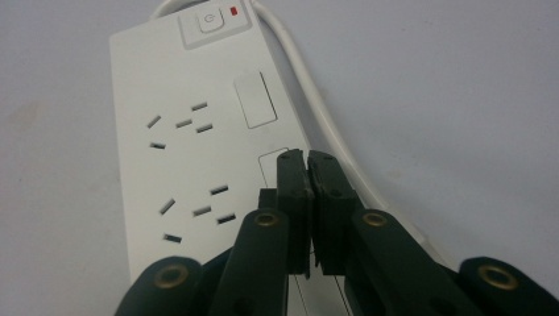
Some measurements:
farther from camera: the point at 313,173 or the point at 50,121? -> The point at 50,121
